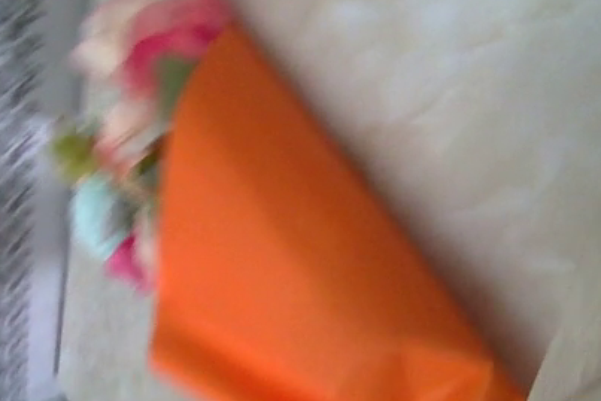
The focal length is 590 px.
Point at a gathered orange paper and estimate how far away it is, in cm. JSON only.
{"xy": [306, 319], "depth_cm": 23.7}
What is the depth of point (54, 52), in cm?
44.5
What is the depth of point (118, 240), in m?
0.356
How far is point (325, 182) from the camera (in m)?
0.252
